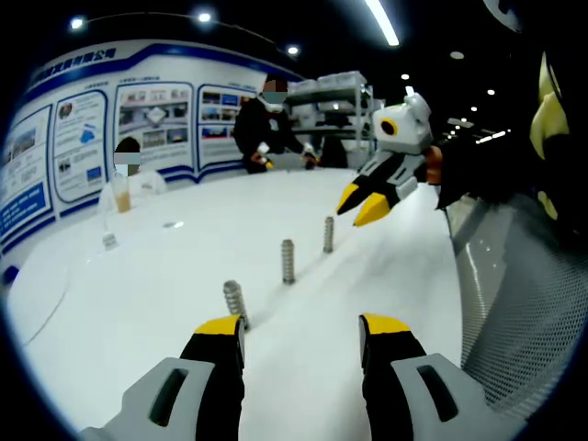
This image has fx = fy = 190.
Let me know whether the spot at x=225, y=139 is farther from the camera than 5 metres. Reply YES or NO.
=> NO
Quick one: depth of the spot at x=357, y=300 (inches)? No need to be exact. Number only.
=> 8
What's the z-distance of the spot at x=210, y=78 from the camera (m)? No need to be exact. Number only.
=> 1.75
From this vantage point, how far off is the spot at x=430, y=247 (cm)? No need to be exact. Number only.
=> 31
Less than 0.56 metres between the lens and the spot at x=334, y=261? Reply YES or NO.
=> YES
